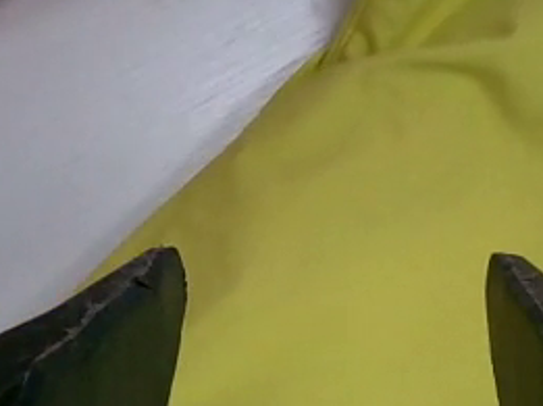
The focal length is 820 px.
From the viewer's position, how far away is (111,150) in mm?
320

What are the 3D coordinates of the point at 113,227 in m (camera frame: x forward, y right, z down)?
(0.319, -0.059, 0.009)

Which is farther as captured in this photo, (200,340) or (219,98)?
(219,98)

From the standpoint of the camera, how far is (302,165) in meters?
0.296

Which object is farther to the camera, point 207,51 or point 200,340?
point 207,51

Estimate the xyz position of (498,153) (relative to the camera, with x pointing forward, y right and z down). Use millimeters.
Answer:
(312, 89, -20)

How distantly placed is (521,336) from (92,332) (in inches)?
2.21

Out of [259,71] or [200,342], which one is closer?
[200,342]

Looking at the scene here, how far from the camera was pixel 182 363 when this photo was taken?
27.6 centimetres

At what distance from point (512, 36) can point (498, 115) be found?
32mm

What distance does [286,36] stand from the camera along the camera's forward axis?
1.085ft

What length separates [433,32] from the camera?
0.320 meters

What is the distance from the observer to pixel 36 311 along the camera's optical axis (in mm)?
314

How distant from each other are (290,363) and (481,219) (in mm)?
93

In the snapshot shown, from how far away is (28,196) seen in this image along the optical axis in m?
0.315

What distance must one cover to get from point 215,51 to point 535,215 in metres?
0.144

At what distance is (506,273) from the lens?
127 millimetres

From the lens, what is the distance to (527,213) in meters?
0.319

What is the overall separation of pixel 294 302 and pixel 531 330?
188 millimetres

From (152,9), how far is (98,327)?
0.235 meters

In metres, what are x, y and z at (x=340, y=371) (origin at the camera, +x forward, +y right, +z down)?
(0.297, 0.025, 0.061)
